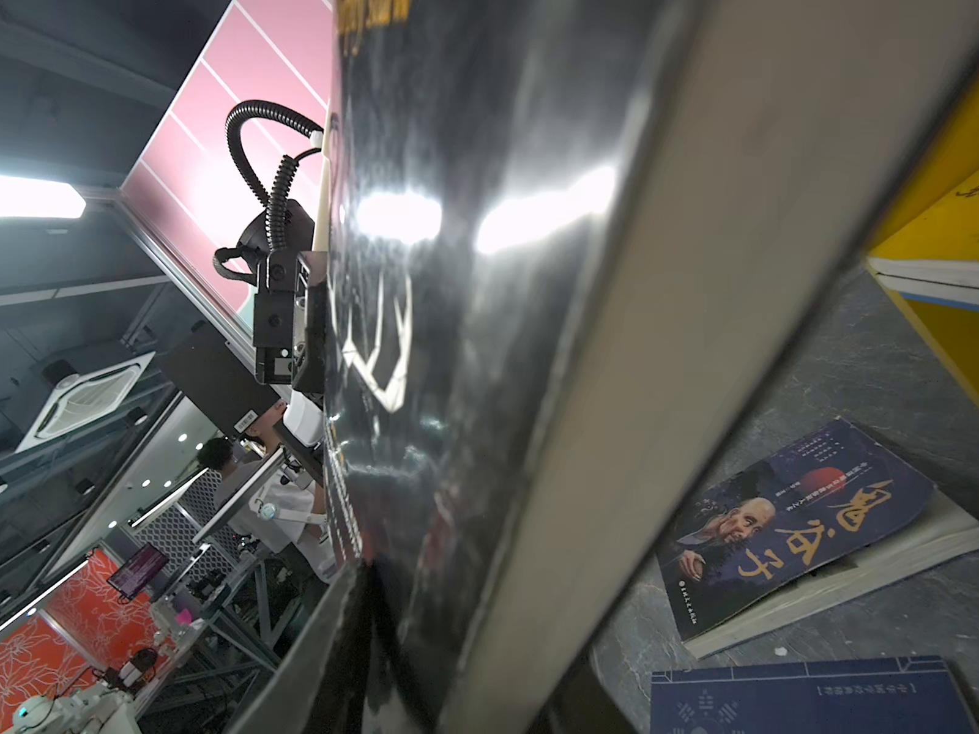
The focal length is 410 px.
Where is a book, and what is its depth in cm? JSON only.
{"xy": [830, 518], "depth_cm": 32.4}
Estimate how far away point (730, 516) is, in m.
0.400
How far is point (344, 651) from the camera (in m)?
0.075
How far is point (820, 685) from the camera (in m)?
0.268
